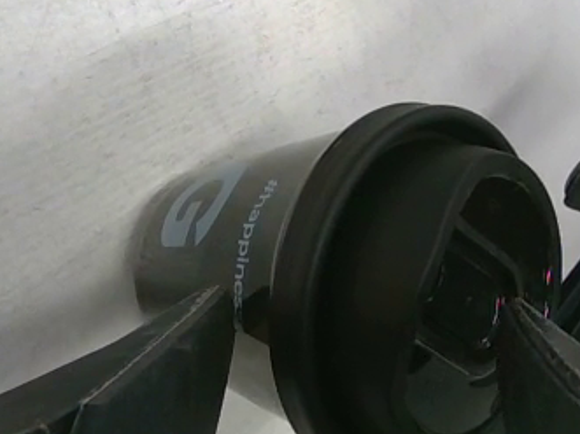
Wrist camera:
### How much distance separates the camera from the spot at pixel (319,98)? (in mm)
264 millimetres

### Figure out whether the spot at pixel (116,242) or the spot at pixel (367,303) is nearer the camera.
the spot at pixel (367,303)

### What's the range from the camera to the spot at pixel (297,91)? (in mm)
257 millimetres

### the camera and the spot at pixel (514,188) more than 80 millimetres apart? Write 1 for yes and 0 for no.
1

